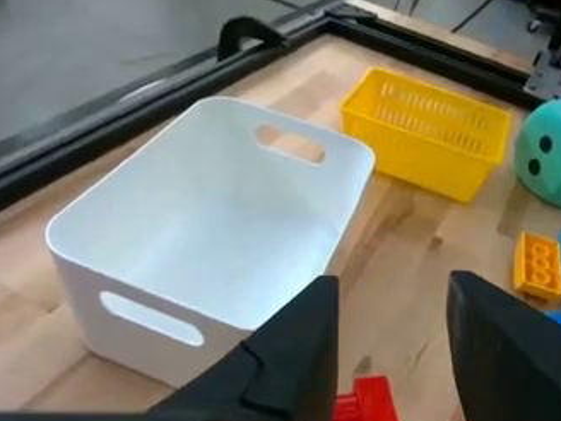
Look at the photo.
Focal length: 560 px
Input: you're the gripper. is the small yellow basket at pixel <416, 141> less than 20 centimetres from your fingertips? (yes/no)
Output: No
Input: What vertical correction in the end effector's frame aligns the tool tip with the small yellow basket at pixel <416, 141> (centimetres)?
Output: Down: 6.3 centimetres
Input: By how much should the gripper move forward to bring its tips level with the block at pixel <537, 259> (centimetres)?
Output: 30.1 centimetres
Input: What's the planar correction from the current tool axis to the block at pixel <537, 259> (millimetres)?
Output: Right: 143 millimetres, then down: 139 millimetres
